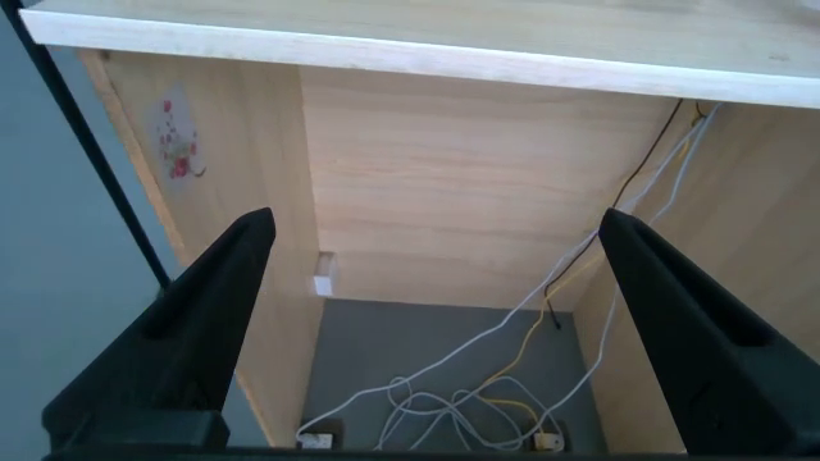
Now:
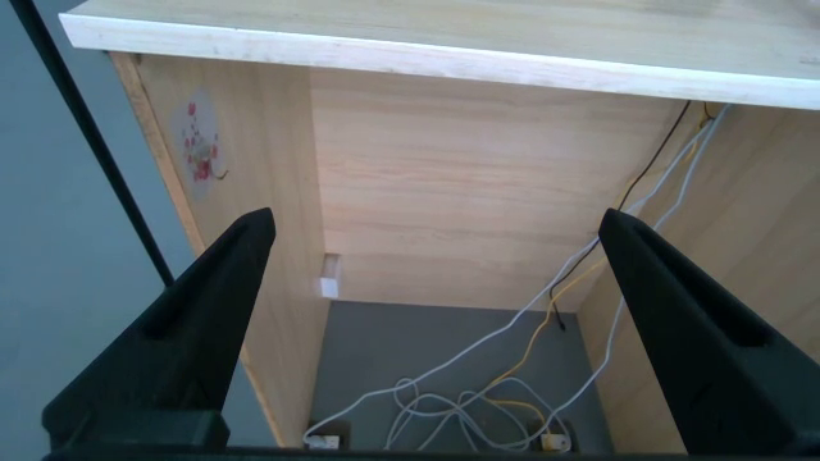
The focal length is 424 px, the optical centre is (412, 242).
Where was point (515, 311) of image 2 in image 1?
[509, 310]
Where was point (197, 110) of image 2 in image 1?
[173, 107]
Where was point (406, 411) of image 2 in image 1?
[399, 410]
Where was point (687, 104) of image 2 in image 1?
[679, 102]
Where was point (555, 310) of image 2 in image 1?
[550, 309]
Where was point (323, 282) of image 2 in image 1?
[316, 280]
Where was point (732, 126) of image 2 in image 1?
[724, 124]
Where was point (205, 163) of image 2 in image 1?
[183, 160]
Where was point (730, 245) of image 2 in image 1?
[722, 244]
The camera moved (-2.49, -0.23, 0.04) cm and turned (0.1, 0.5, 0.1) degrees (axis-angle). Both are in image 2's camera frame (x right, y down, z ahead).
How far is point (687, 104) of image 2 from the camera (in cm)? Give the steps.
In image 1: (679, 102)
Lens distortion: small
Corrected for the turn = (679, 102) rotated by (-0.1, -0.5, -0.1) degrees = (673, 103)
Parallax in x = 673 - 687 = -14 px
Pixels from centre = 673 - 412 = 261 px
Depth = (focal length * move right - pixels from centre * move ahead) / parallax = (424 * (-2.49) - 261 * 0.04) / (-14) = (-1055.76 - 10.44) / (-14) = -1066.2 / (-14) = 76.2 cm
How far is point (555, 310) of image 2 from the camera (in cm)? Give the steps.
In image 1: (550, 309)
Lens distortion: small
Corrected for the turn = (550, 309) rotated by (-0.1, -0.5, -0.1) degrees = (546, 309)
Parallax in x = 546 - 555 = -9 px, too small to triangulate
Depth ~ 120.2 cm
